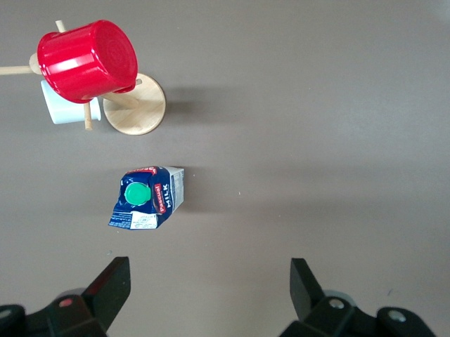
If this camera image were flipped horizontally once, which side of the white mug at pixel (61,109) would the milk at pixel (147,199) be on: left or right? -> Left.
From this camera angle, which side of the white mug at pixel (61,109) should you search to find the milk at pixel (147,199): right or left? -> Right.
